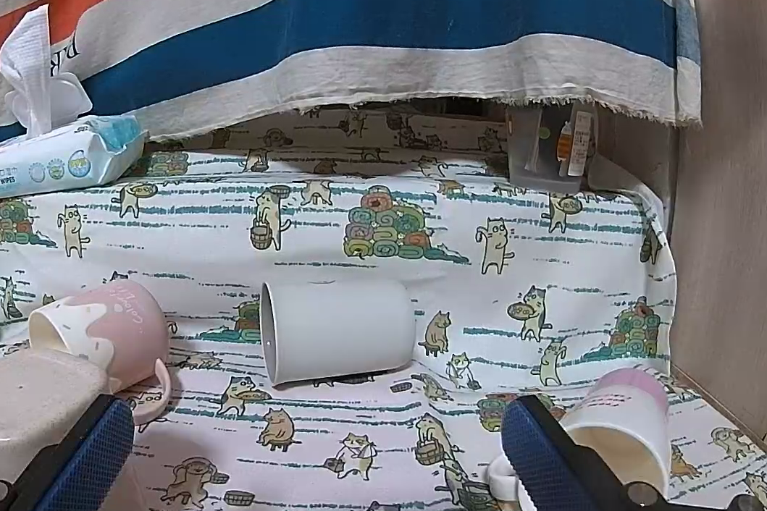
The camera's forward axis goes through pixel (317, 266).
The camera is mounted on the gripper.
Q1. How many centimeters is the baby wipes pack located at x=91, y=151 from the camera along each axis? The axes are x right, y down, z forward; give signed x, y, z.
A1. (-21.3, -11.0, 36.9)

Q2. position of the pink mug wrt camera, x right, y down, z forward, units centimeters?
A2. (-14.3, 3.9, 28.9)

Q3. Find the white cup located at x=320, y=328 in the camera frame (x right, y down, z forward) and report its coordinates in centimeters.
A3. (0.1, 4.2, 31.5)

